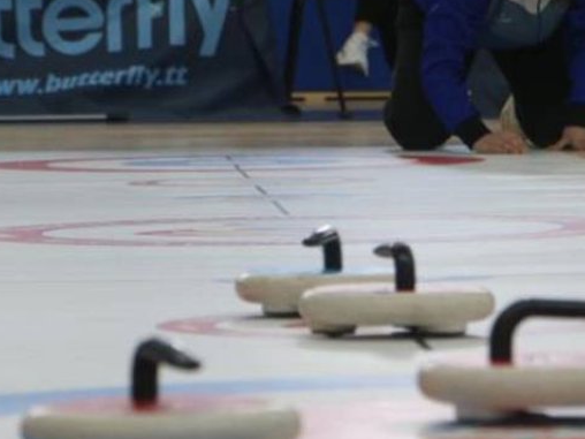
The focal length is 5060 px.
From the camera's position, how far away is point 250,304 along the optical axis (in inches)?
244

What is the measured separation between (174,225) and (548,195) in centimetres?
163

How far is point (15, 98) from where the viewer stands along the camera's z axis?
2072 centimetres

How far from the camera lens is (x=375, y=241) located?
8300mm

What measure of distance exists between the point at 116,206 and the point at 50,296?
3663mm

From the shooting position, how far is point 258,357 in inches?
203

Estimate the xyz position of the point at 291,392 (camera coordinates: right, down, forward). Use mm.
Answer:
(-1, 158, 4628)

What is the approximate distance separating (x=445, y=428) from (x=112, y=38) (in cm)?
1666

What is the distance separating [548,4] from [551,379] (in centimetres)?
958

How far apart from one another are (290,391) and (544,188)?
6359 millimetres

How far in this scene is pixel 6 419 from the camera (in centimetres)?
432

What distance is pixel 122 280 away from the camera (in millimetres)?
6966

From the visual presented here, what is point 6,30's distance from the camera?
20716mm

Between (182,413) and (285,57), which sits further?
(285,57)

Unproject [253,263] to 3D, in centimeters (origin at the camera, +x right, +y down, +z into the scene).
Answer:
(-6, 6, 739)

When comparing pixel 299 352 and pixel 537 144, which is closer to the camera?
pixel 299 352

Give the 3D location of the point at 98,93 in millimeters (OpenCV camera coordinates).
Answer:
(-798, -516, 20794)

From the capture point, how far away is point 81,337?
18.4 feet

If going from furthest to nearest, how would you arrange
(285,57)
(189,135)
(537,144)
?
(285,57) → (189,135) → (537,144)

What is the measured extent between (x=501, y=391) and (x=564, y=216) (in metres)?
5.41

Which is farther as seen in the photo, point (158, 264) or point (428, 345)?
point (158, 264)

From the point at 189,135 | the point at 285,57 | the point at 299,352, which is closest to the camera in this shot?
the point at 299,352

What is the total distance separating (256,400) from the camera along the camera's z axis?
378 centimetres
